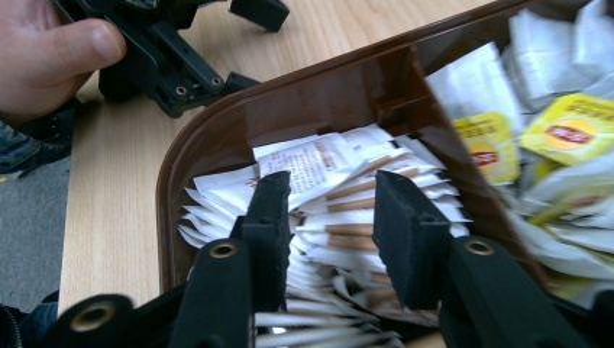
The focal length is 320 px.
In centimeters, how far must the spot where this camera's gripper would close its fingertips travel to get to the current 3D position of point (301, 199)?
2.6

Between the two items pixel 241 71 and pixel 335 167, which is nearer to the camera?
pixel 335 167

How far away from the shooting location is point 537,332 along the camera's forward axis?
0.047 meters

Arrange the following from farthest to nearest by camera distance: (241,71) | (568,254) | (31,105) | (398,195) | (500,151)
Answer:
(241,71) → (31,105) → (500,151) → (568,254) → (398,195)

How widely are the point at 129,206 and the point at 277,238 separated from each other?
17.9 centimetres

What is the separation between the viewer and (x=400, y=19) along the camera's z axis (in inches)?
9.11

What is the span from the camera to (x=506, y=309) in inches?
2.02

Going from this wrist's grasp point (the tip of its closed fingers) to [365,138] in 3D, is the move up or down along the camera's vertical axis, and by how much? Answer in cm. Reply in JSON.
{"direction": "up", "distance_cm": 2.7}

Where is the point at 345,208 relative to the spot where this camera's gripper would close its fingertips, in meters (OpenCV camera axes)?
(0.008, 0.006, 0.023)

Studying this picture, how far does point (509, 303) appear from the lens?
0.053 m

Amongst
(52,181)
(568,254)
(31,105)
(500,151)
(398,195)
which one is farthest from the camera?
(52,181)

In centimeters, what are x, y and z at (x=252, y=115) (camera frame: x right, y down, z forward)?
(-2.6, -2.9, 15.5)

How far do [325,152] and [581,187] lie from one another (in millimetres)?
100

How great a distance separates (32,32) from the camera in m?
0.155

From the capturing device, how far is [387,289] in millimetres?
109

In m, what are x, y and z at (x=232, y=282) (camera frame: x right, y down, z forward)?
(-0.014, 0.020, 0.059)

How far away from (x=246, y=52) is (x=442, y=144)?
174 mm

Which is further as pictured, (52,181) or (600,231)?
(52,181)

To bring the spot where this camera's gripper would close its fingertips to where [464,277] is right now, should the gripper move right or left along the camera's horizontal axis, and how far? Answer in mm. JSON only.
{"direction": "right", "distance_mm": 22}

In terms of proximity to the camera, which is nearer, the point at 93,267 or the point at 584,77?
the point at 584,77

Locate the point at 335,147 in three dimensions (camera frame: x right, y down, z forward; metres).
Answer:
(0.015, -0.014, 0.158)

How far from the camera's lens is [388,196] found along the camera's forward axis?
8.8 cm

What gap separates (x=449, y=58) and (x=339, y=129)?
2.61 inches

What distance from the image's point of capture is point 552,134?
130 millimetres

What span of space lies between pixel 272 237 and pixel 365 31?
0.209 m

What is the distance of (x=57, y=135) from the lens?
23.8 cm

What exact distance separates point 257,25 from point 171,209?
0.190 meters
